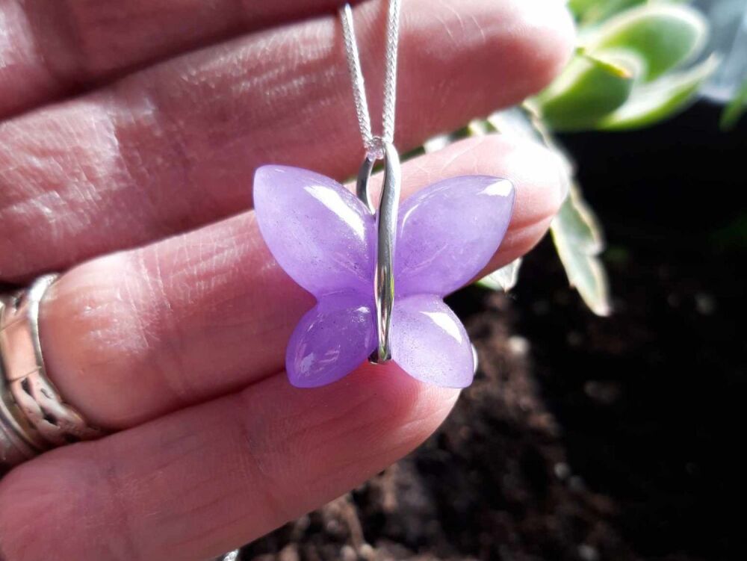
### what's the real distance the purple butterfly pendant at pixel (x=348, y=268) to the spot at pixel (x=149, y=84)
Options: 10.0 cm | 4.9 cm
4.9 cm

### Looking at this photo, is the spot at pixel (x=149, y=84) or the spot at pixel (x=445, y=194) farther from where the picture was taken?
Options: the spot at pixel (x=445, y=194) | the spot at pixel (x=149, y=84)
the spot at pixel (x=149, y=84)

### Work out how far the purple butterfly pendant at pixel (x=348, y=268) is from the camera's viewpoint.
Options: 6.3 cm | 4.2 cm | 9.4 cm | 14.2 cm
14.2 cm

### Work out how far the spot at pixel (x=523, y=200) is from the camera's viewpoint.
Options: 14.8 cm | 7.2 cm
14.8 cm

